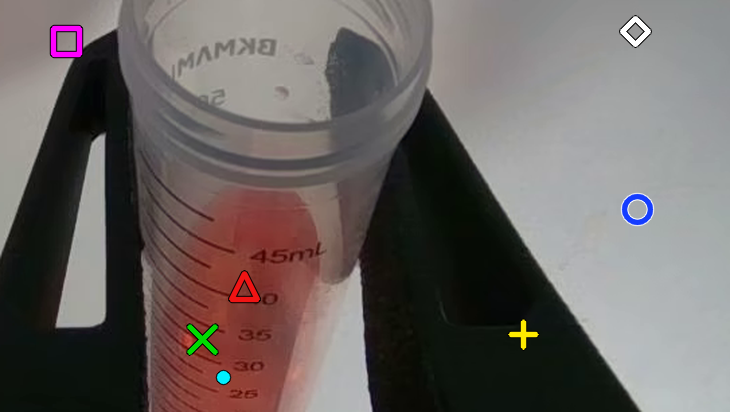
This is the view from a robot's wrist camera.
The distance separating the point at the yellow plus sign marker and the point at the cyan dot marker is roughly 0.06 meters.
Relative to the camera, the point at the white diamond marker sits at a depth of 0.24 meters.
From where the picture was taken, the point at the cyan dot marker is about 0.13 meters away.
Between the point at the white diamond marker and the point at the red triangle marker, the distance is 0.16 meters.
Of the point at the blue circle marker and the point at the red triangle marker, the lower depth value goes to the point at the red triangle marker.
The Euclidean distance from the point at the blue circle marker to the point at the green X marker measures 0.17 meters.
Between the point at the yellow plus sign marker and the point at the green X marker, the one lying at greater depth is the point at the green X marker.
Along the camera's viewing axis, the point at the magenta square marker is 0.26 meters out.
